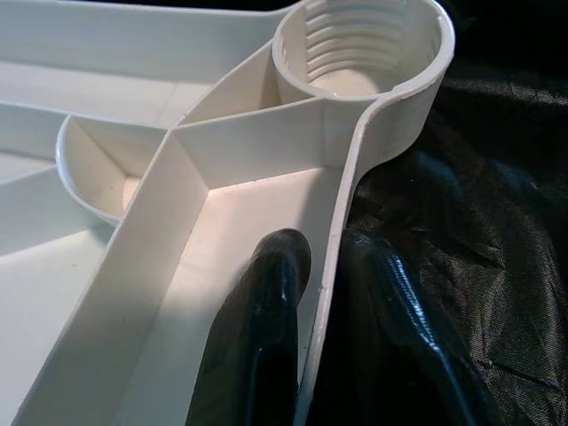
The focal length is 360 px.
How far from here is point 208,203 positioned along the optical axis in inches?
5.59

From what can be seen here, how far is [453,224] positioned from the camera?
11.2 centimetres

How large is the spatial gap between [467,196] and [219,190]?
89 millimetres

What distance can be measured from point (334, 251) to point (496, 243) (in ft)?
0.197

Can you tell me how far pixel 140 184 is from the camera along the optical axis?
4.29 inches

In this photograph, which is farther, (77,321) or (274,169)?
(274,169)

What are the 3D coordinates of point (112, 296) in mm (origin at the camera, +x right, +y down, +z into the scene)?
(-47, 22, 97)

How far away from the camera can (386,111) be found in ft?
0.312

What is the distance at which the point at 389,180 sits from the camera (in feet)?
0.426

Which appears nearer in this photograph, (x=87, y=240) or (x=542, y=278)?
(x=542, y=278)

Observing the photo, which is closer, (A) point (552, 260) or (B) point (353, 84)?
(A) point (552, 260)

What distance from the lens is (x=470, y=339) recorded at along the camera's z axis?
0.093 meters

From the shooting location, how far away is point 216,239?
135 millimetres

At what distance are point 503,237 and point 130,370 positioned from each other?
0.394 ft

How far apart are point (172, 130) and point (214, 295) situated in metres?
0.057

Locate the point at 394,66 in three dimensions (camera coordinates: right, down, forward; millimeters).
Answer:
(38, -53, 130)

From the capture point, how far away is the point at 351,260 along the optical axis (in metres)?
0.072

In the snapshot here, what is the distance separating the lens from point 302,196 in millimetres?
123

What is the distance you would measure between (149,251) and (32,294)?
6.7 centimetres

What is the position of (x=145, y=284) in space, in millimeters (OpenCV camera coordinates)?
(-41, 21, 104)

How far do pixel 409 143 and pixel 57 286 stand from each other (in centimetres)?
13.6
